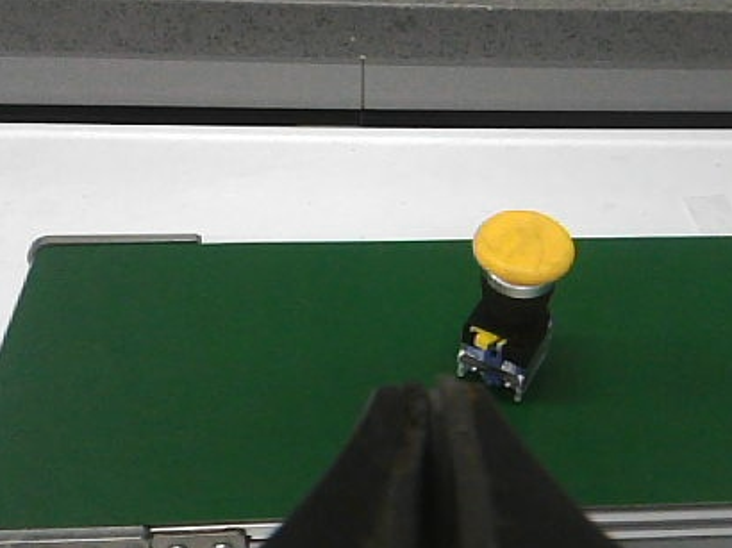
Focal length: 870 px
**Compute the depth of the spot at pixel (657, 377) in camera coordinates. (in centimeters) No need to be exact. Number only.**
37

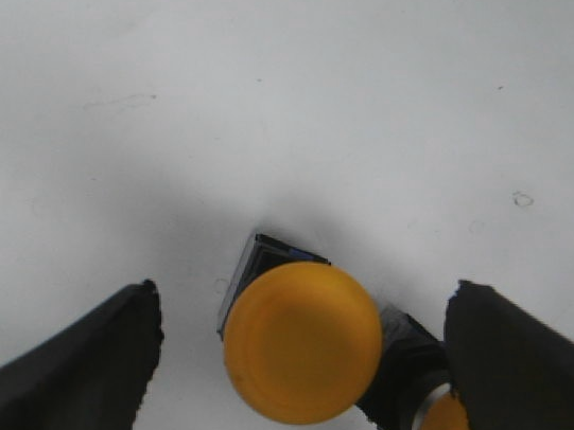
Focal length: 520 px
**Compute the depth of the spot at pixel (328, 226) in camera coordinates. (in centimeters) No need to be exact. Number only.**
20

